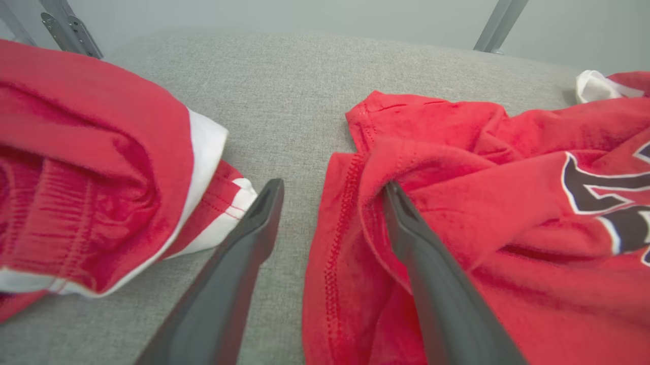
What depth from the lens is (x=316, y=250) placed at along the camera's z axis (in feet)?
0.39

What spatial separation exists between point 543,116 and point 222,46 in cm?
30.2

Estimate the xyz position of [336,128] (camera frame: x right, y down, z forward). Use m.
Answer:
(0.009, -0.035, 0.188)

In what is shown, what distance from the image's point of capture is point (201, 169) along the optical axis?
0.12 m

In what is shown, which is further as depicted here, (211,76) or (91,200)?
(211,76)

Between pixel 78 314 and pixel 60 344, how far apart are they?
0.01 metres

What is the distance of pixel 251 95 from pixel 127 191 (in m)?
0.14

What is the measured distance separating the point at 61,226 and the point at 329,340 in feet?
0.35

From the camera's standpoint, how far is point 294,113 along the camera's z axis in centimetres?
19.6

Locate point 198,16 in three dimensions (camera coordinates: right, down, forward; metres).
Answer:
(-0.284, -0.356, 0.547)

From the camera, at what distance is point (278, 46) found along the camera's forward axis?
0.27 m

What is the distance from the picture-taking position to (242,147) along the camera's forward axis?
0.568 feet

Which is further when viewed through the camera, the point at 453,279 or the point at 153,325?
the point at 153,325

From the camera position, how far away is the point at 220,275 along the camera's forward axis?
6.5 centimetres

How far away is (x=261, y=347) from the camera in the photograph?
10.9 cm

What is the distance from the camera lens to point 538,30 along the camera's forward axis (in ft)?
1.83

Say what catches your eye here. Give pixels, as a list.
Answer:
- jersey (482, 202)

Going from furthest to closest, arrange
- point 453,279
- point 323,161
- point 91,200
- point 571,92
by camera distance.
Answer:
point 571,92, point 323,161, point 91,200, point 453,279
